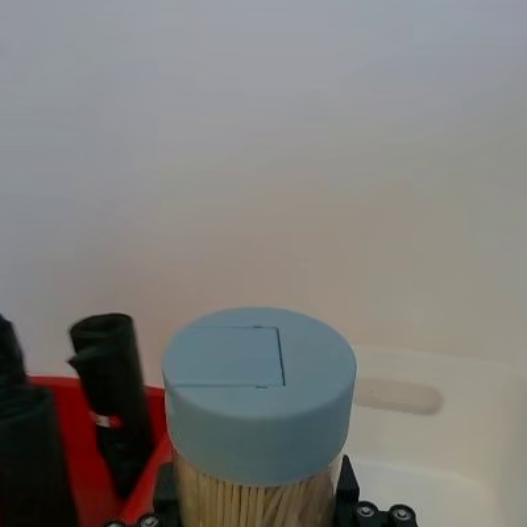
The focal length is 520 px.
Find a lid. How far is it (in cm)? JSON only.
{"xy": [260, 378], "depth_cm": 11.1}
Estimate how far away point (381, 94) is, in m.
0.40
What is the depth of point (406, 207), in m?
0.43
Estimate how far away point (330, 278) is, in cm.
47.7
